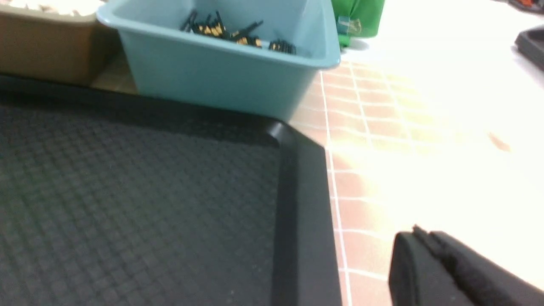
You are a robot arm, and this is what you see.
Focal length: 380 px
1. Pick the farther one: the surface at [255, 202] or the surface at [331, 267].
the surface at [255, 202]
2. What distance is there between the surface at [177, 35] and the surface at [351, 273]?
24.5cm
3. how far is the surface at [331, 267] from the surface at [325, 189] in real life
7.6cm
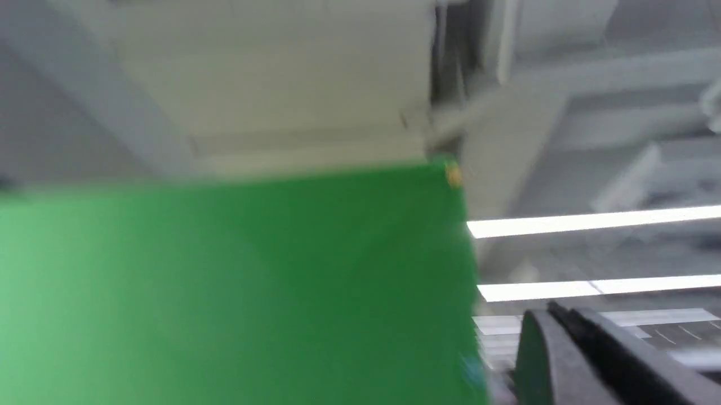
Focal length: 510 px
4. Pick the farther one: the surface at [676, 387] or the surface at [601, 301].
the surface at [601, 301]
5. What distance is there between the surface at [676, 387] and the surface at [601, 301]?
289.9cm
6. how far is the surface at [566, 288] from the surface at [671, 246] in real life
57.8cm
